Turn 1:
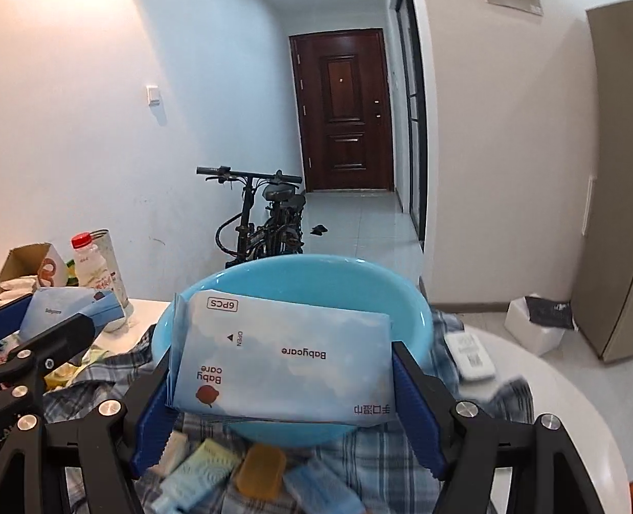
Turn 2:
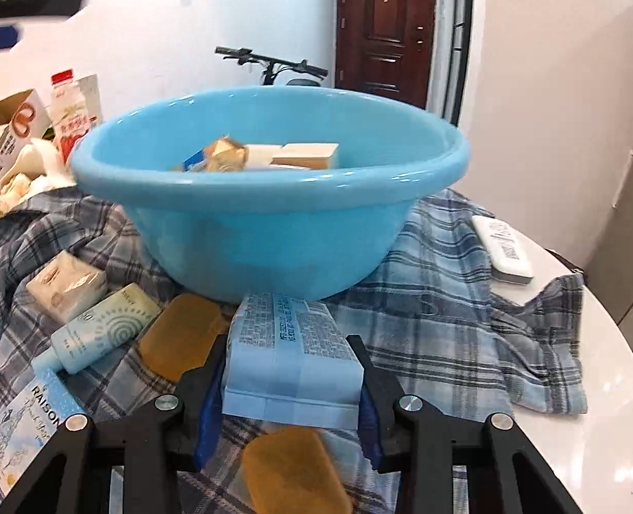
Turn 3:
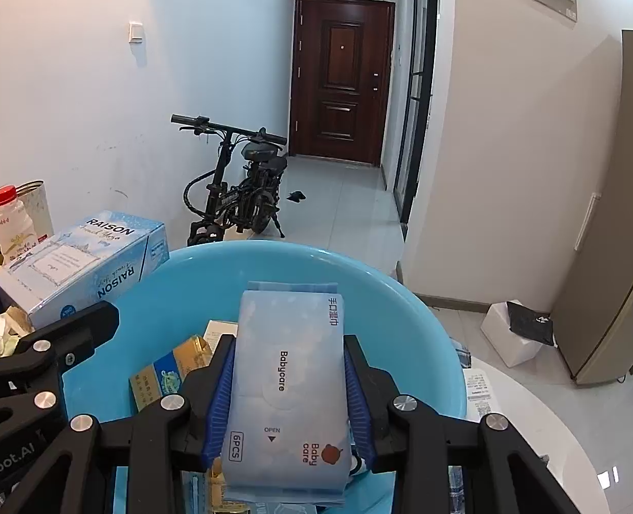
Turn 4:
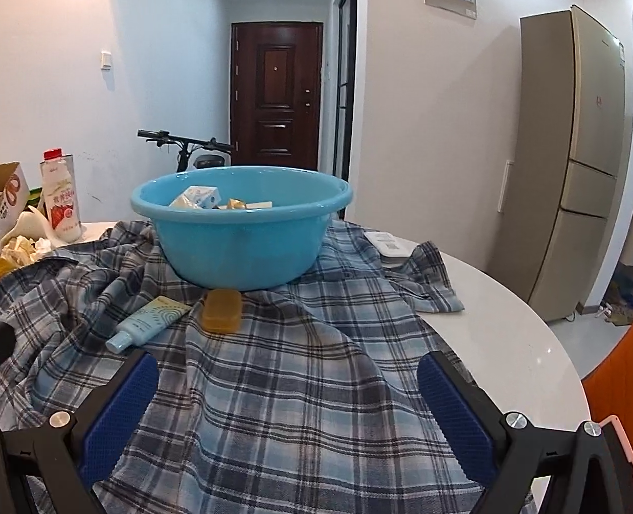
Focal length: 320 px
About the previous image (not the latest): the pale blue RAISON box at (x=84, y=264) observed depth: 11 cm
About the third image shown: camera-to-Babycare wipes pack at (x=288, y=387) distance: 10 cm
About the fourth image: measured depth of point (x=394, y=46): 130 cm
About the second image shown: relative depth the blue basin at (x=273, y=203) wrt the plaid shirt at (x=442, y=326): -9 cm
